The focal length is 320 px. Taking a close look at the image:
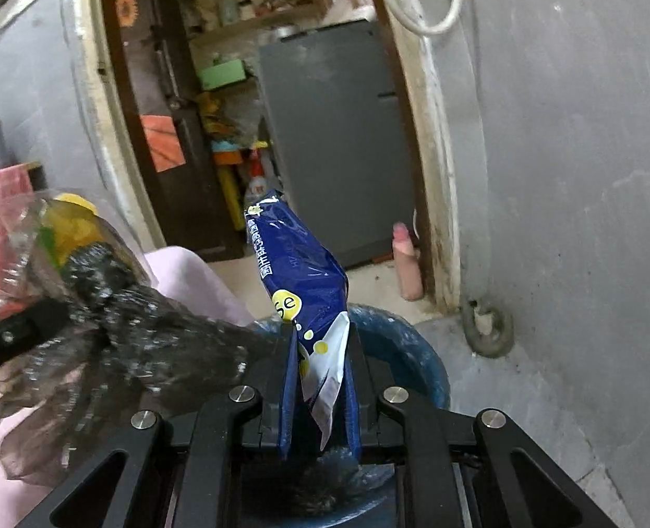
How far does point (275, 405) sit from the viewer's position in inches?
2.98

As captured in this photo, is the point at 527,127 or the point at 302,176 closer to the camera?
the point at 527,127

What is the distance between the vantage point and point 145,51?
1.074m

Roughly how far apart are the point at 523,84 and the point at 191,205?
1.415 meters

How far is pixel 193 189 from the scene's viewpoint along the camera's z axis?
54.92 inches

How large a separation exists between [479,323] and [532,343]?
0.162 m

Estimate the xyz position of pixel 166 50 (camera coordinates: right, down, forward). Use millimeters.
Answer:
(-721, -975, 1098)

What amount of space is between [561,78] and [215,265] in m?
1.534

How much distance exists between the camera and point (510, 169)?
0.570 m

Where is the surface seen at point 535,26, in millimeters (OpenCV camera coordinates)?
(344, -371, 321)

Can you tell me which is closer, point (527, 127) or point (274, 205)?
point (274, 205)

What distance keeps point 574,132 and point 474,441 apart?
0.513 meters

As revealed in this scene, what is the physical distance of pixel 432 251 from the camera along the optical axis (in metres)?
0.819

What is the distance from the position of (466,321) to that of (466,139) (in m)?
0.461

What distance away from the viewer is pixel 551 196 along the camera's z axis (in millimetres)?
465

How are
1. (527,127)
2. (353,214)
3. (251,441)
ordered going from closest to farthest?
(251,441), (527,127), (353,214)

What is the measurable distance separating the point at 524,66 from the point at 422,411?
23.53 inches

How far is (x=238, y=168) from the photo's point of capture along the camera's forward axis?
61.26 inches

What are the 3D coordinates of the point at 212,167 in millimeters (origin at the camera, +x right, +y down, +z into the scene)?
(-523, -444, 1379)

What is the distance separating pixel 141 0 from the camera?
37.17 inches

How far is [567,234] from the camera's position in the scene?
44.1cm

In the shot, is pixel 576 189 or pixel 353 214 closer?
pixel 576 189

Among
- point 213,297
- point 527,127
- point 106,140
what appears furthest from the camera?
point 106,140
